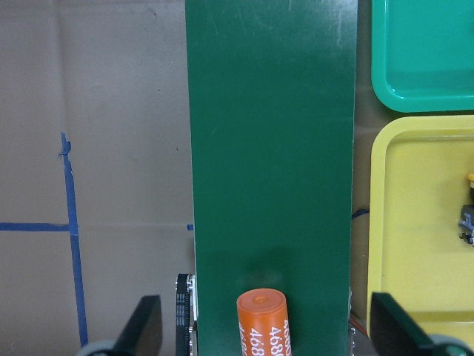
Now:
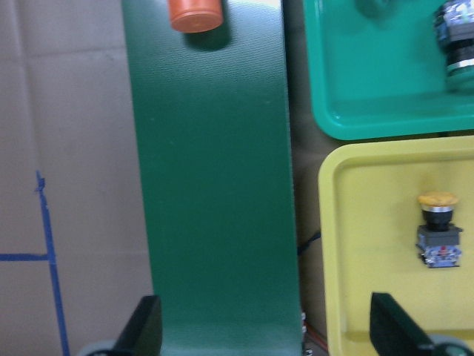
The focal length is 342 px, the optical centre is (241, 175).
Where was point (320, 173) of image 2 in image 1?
[373, 146]
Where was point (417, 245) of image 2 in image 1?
[460, 224]
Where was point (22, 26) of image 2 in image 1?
out of view
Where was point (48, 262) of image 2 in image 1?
[69, 233]
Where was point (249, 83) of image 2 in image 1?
[317, 43]
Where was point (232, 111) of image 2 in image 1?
[297, 73]
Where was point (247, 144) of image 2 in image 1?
[310, 109]
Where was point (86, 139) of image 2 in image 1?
[120, 100]
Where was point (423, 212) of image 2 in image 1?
[470, 190]
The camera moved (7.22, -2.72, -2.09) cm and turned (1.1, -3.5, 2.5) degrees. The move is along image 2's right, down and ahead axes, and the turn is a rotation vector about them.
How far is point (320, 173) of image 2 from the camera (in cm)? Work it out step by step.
Same point in image 1: (373, 146)
Lens distortion: small
Corrected for the turn = (373, 146) rotated by (-1.1, 3.5, -2.5) degrees = (396, 146)
Shift in x = 396 − 320 = 76 px
Pixels from centre = 396 − 241 = 155 px
Depth = (focal length × move right − pixels from centre × move ahead) ÷ shift = (342 × 7.22 − 155 × (-2.09)) ÷ 76 = (2469.24 − (-323.95)) ÷ 76 = 2793.19 ÷ 76 = 36.8 cm
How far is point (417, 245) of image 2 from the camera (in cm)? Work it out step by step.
Same point in image 1: (460, 224)
Lens distortion: small
Corrected for the turn = (460, 224) rotated by (-1.1, 3.5, -2.5) degrees = (494, 222)
Shift in x = 494 − 417 = 77 px
Pixels from centre = 494 − 241 = 253 px
Depth = (focal length × move right − pixels from centre × move ahead) ÷ shift = (342 × 7.22 − 253 × (-2.09)) ÷ 77 = (2469.24 − (-528.77)) ÷ 77 = 2998.01 ÷ 77 = 38.9 cm
